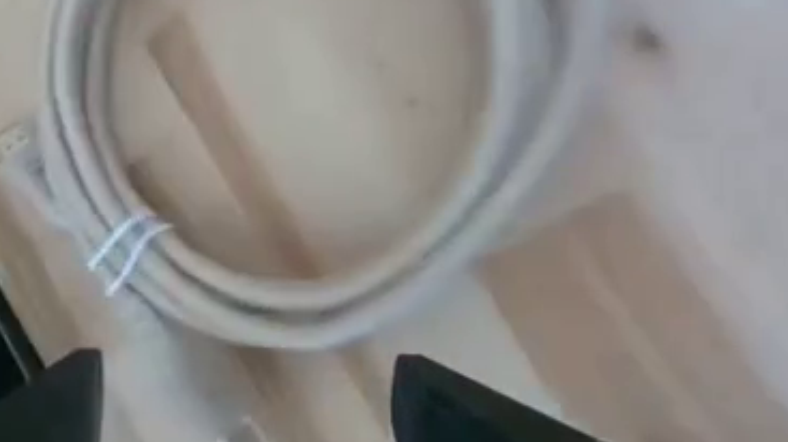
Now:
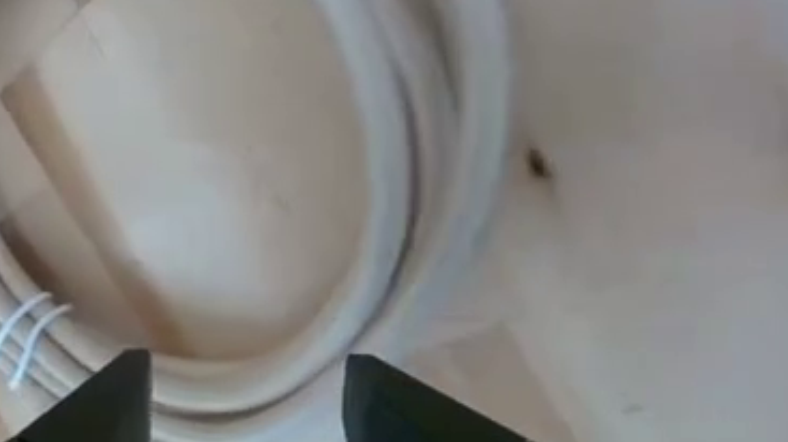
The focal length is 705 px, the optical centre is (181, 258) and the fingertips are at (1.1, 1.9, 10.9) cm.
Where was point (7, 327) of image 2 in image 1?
[114, 237]
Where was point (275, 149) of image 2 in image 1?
[409, 55]
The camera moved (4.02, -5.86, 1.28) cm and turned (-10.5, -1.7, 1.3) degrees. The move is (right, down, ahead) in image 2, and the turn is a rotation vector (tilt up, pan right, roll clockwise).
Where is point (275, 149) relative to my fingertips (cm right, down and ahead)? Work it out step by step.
Match in image 1: (409, 55)
Lens distortion: small
With the camera's turn undone = (409, 55) rotated by (10.5, 1.7, -1.3) degrees = (444, -104)
Disparity in y = -104 - 149 = -253 px
Pixels from centre = -104 - 258 = -362 px
Depth = (focal length * move down - pixels from centre * move ahead) / disparity = (705 * (-5.86) - (-362) * 1.28) / (-253) = (-4131.3 - (-463.36)) / (-253) = -3667.94 / (-253) = 14.5 cm
Right of the camera = (x - centre x) * depth / focal length = (275 - 181) * 14.5 / 705 = 1.9 cm
Down from the camera = (y - centre y) * depth / focal length = (149 - 258) * 14.5 / 705 = -2.2 cm
Offset = (right, down, depth) - fingertips = (1.9, -2.2, 14.5) - (1.1, 1.9, 10.9) = (0.8, -4.1, 3.6) cm
Between the fingers? no
